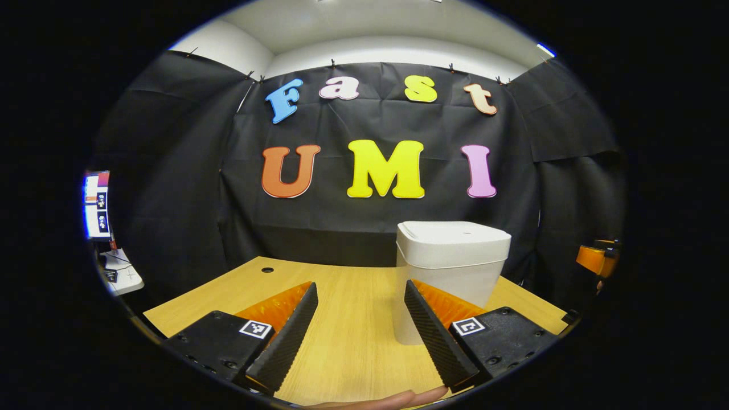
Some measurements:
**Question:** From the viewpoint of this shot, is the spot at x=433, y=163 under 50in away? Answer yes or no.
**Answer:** Yes.

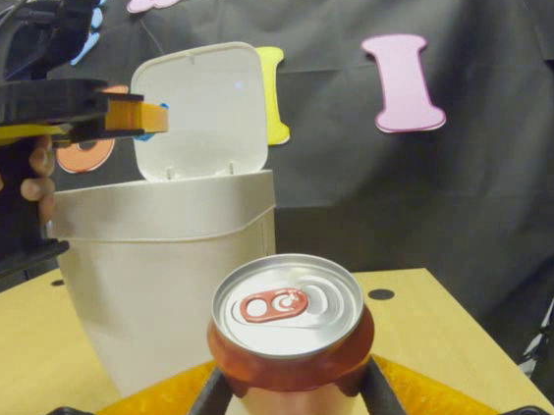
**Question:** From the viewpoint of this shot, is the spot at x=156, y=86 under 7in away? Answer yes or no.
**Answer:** No.

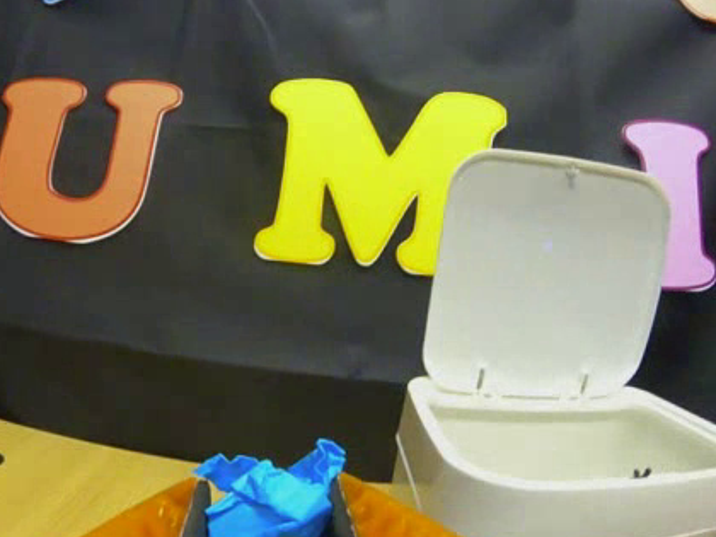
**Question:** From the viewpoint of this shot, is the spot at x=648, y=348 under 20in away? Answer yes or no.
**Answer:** No.

